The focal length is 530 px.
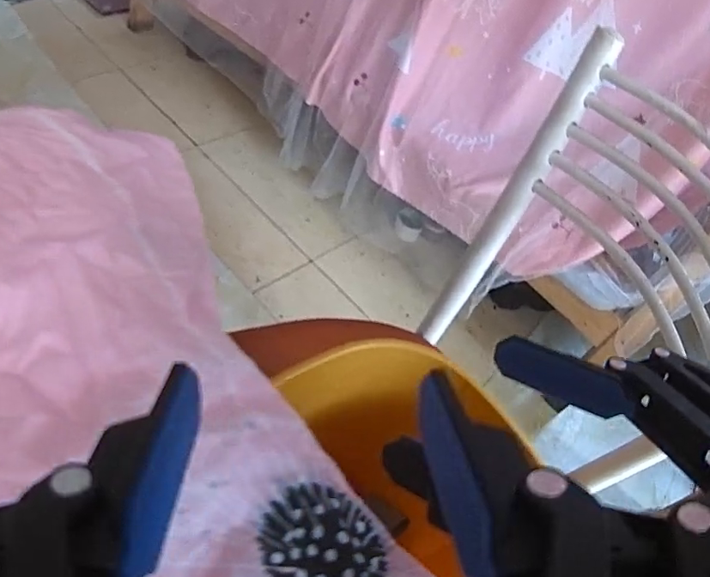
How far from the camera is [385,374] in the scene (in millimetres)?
401

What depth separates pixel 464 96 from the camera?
111.1 centimetres

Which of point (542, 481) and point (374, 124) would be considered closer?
point (542, 481)

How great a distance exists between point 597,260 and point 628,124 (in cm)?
63.9

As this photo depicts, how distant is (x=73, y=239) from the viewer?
0.661 feet

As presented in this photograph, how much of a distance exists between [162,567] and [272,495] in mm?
46

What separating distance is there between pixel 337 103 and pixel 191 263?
43.38 inches

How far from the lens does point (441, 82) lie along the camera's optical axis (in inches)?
44.10

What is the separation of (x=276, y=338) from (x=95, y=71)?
1.437m

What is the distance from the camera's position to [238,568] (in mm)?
150

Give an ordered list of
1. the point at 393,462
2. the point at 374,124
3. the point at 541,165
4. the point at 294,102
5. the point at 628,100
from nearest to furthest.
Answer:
the point at 393,462
the point at 541,165
the point at 628,100
the point at 374,124
the point at 294,102

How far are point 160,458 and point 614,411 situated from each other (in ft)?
0.529

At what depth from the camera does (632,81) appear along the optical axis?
0.427 m

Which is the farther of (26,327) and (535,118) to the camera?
(535,118)

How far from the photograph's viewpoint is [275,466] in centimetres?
17.7

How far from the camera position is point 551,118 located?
1.614 feet

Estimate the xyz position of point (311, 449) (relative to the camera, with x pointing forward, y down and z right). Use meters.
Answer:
(0.194, 0.061, -0.016)

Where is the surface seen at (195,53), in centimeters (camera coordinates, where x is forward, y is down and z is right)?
(171.1, -84.5, -56.6)

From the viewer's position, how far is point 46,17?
1.668m

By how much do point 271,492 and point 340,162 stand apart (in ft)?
4.022

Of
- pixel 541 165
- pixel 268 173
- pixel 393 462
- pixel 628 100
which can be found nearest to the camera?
pixel 393 462

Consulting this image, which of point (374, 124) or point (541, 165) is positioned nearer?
point (541, 165)

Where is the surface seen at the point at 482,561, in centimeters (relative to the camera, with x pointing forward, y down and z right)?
(7.4, 4.3, 2.1)
